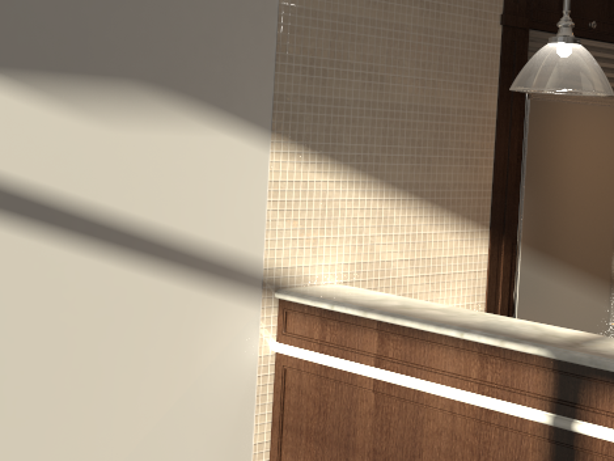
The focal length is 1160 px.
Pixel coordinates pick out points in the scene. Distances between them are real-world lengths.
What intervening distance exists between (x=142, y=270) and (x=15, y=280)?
43 centimetres

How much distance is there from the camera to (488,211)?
4.79 meters

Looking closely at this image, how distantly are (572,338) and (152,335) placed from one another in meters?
1.29

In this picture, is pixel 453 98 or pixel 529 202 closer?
pixel 453 98

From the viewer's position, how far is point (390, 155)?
4.34 metres

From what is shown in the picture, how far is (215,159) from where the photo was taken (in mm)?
3760

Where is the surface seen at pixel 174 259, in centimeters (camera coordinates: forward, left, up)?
(369, 42, -9)

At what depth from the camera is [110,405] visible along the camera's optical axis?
359 cm

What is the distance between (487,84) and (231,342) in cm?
161

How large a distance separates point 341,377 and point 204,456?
52 centimetres

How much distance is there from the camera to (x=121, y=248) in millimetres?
3545

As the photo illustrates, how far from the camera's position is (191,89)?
366cm

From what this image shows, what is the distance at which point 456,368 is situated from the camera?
3473mm

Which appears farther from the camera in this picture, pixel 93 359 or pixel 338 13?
pixel 338 13

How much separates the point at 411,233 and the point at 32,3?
1.82 metres

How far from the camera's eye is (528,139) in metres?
4.93

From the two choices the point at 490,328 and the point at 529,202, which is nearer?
the point at 490,328

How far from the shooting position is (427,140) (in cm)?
448

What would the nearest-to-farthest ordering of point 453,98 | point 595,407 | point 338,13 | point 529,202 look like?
point 595,407
point 338,13
point 453,98
point 529,202

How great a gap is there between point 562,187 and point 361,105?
4.46 ft

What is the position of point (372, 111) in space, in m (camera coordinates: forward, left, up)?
(4.24, -0.24, 0.44)

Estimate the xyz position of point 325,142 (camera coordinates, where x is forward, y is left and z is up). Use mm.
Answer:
(4092, -66, 315)

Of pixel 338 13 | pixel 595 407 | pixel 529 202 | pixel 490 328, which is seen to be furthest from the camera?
pixel 529 202
